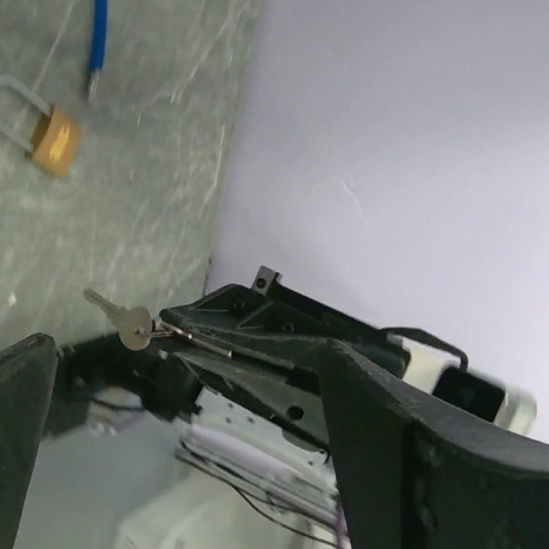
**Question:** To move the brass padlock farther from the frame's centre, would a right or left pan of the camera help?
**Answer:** right

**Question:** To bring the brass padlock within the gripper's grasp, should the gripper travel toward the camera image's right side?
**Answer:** no

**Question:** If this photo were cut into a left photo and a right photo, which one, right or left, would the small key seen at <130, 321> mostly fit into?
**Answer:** left

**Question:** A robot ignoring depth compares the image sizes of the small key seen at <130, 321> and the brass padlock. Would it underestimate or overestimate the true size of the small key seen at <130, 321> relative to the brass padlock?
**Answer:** overestimate

